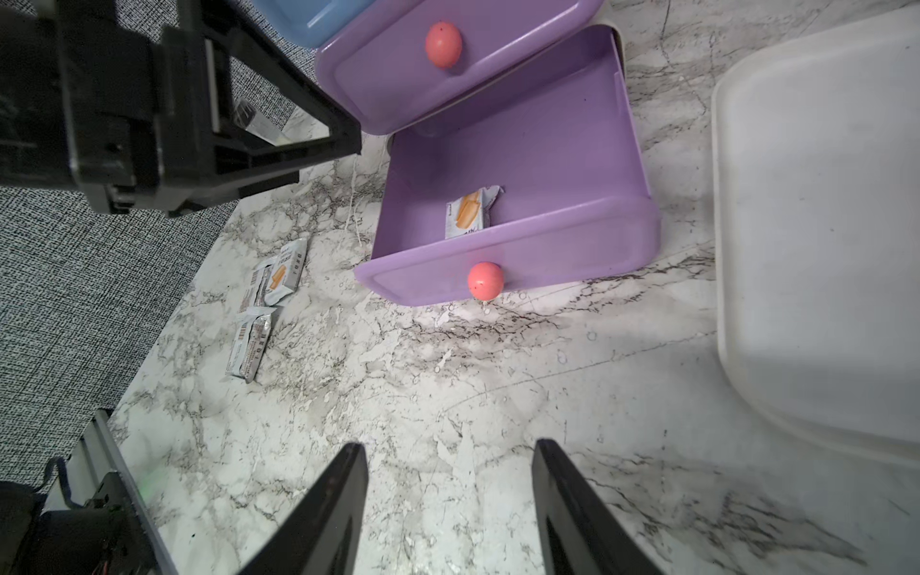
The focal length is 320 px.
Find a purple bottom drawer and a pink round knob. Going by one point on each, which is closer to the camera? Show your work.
Purple bottom drawer: at (538, 136), depth ≈ 28.6 cm
Pink round knob: at (487, 278), depth ≈ 20.4 cm
Comparison: 20.4 < 28.6
Closer: pink round knob
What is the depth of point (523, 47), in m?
0.21
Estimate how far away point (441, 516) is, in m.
0.20
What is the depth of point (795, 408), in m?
0.14
